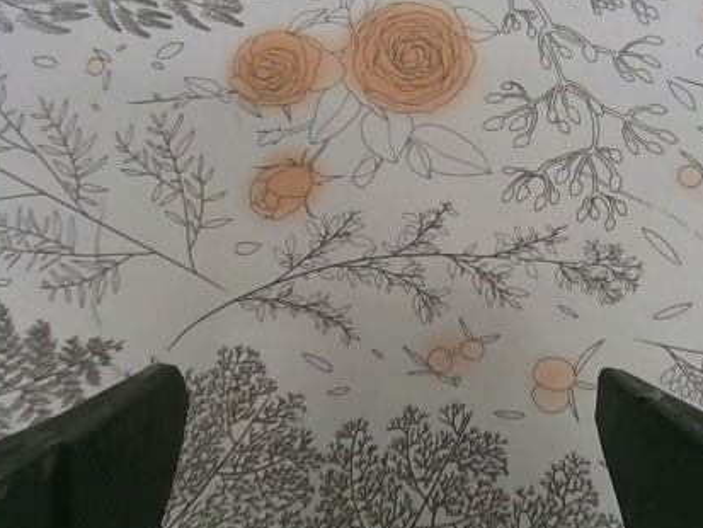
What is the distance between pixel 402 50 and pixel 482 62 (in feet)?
0.08

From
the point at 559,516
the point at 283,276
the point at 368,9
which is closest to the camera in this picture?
the point at 559,516

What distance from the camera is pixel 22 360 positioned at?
0.624 ft

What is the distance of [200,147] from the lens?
0.669ft

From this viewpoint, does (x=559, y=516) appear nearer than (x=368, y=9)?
Yes

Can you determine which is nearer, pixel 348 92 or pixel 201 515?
pixel 201 515

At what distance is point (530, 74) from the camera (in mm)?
201

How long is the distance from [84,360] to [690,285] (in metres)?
0.17

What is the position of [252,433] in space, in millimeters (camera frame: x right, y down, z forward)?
(-26, 45, 178)

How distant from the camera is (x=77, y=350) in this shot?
0.19 meters

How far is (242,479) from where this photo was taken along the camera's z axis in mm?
175

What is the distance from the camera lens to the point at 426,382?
0.18 meters

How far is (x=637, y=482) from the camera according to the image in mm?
118

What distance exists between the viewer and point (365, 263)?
0.19 meters

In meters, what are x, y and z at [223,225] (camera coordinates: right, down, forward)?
(-0.037, -0.011, 0.196)

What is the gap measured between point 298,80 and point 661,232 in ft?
0.38

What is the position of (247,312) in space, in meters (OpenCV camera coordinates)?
(-0.029, 0.014, 0.188)

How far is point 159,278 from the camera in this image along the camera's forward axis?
193 mm

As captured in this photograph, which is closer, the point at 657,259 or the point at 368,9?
the point at 657,259

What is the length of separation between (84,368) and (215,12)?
117mm

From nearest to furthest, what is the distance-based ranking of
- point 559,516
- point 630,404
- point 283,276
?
point 630,404, point 559,516, point 283,276

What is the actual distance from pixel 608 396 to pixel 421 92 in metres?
0.11

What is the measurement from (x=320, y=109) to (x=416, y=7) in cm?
4.5
